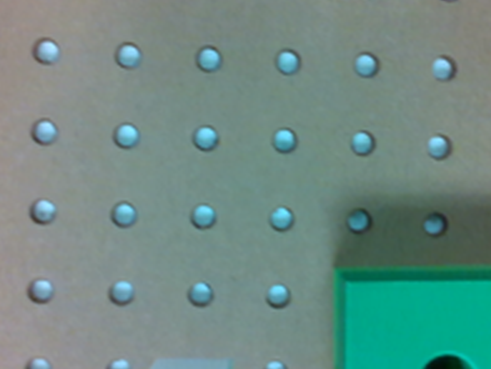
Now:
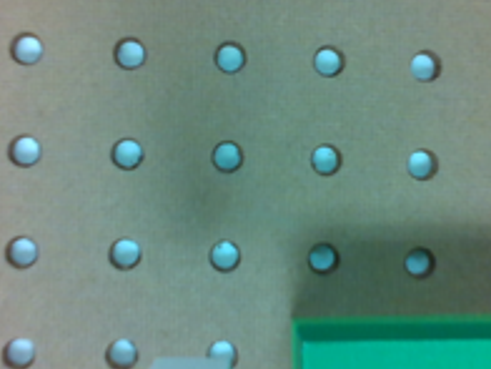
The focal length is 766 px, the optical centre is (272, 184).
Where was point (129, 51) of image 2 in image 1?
[207, 57]
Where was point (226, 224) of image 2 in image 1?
[283, 194]
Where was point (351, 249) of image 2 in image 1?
[382, 214]
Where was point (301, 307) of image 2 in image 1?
[342, 259]
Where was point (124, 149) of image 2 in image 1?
[202, 134]
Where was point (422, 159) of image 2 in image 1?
[439, 143]
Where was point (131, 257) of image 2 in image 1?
[207, 219]
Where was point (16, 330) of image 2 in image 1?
[118, 274]
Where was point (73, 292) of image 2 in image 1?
[164, 246]
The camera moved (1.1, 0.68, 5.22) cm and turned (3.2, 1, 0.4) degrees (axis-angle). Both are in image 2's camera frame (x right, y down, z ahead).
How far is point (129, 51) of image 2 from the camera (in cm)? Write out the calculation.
Match in image 1: (207, 57)
Lens distortion: small
With the camera's turn undone = (207, 57) rotated by (-3.2, -1, -0.4) degrees = (193, 101)
Shift in x = 193 − 129 = 64 px
Pixels from centre = 193 − 272 = -79 px
Depth = (focal length × move right − pixels from centre × move ahead) ÷ shift = (766 × 1.1 − (-79) × 5.22) ÷ 64 = (842.6 − (-412.38)) ÷ 64 = 1254.98 ÷ 64 = 19.6 cm
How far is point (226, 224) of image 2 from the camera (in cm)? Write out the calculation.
Match in image 1: (283, 194)
Lens distortion: small
With the camera's turn undone = (283, 194) rotated by (-3.2, -1, -0.4) degrees = (270, 237)
Shift in x = 270 − 226 = 44 px
Pixels from centre = 270 − 272 = -2 px
Depth = (focal length × move right − pixels from centre × move ahead) ÷ shift = (766 × 1.1 − (-2) × 5.22) ÷ 44 = (842.6 − (-10.44)) ÷ 44 = 853.04 ÷ 44 = 19.4 cm
